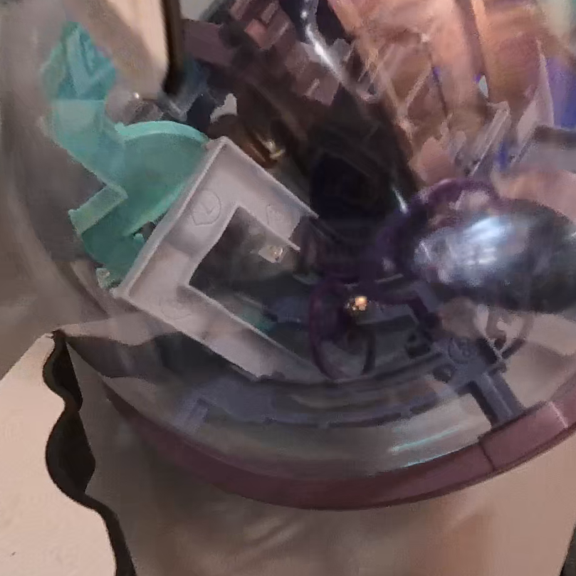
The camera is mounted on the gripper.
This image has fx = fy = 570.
What's the distance from my viewpoint to the tiny shiny metal ball @ x=357, y=305?
0.091 meters
Say how far the tiny shiny metal ball @ x=357, y=305 is from pixel x=239, y=509.
0.111 meters
Along the viewing direction, how far away is pixel x=239, y=509?
0.175 meters
Camera-to-pixel x=79, y=446 range?
0.101 meters
What distance is pixel x=357, y=247 from the camera at?
0.090 meters
What's the z-distance of pixel x=145, y=433 from the camera?
0.116 meters
